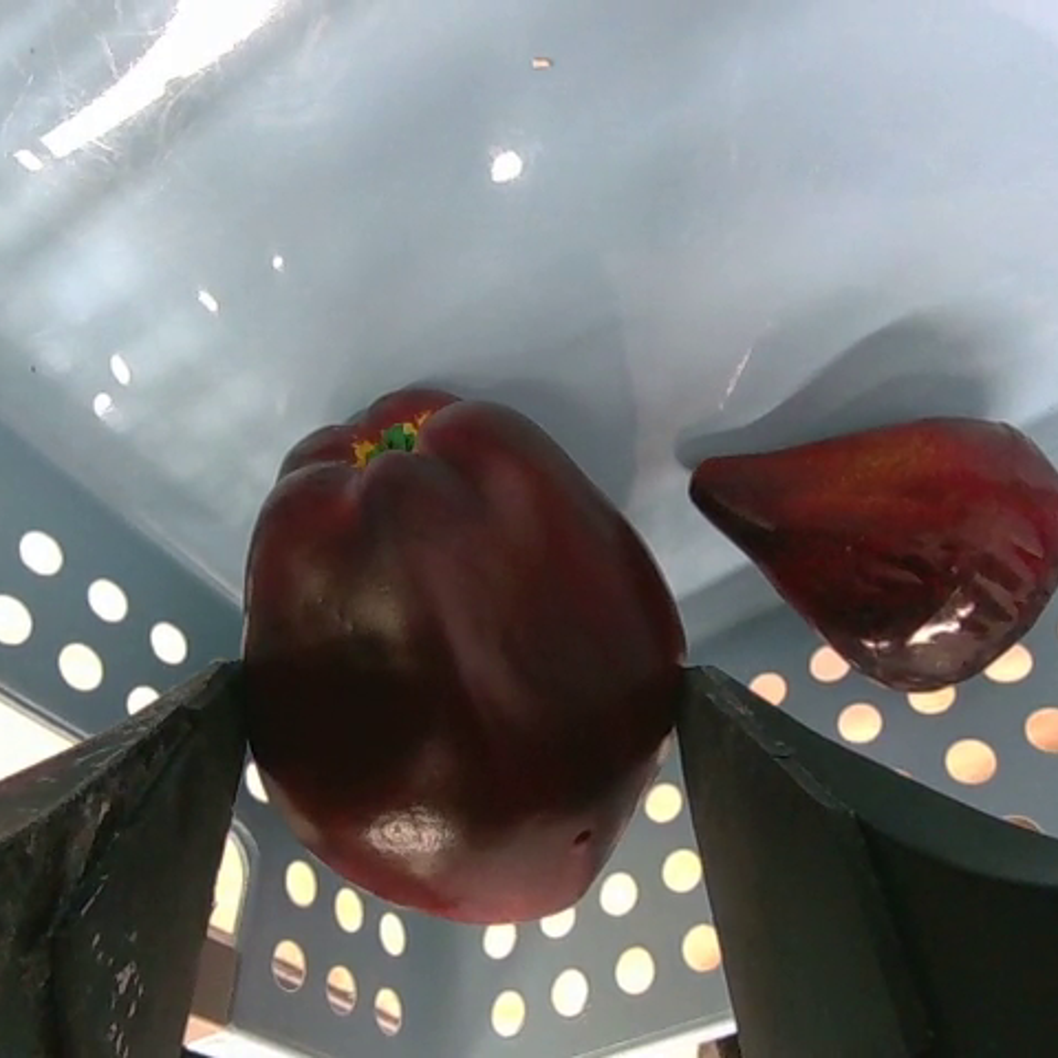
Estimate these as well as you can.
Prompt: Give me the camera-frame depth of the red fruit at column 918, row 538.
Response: 6 inches.

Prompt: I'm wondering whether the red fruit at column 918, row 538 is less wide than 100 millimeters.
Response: Yes.

